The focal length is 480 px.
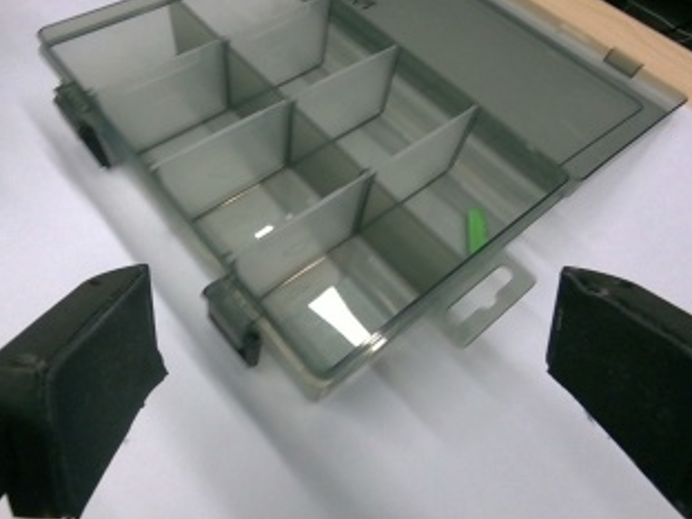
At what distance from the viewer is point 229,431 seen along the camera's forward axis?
167 mm

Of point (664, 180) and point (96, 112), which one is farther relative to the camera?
point (664, 180)

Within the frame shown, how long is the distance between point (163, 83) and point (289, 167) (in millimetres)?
66

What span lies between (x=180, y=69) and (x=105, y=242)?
3.23 inches

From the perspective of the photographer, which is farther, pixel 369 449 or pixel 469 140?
pixel 469 140

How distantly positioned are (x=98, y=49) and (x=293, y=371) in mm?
179

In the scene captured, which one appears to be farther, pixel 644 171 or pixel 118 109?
pixel 644 171

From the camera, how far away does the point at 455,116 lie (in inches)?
8.73

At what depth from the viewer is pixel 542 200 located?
0.610 feet

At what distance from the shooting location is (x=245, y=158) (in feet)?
0.664

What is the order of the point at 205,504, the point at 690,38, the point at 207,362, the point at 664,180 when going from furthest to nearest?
the point at 690,38 > the point at 664,180 > the point at 207,362 > the point at 205,504

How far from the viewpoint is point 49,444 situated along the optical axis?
0.060m

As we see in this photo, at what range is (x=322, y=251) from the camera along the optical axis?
0.204m

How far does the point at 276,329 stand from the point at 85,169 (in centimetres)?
13.7

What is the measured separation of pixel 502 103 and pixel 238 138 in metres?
0.153

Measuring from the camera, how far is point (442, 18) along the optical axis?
0.986 ft

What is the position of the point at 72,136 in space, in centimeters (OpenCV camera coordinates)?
(-13.3, -6.0, 22.4)

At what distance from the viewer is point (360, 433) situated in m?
0.173

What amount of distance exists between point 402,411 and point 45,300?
0.144m

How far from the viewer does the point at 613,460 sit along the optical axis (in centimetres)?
18.1

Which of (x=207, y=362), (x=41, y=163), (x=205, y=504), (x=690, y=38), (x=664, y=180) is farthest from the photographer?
(x=690, y=38)

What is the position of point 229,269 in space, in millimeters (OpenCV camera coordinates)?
(-37, 3, 151)

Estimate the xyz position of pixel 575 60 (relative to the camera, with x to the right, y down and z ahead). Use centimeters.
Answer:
(13.4, -11.7, 29.3)
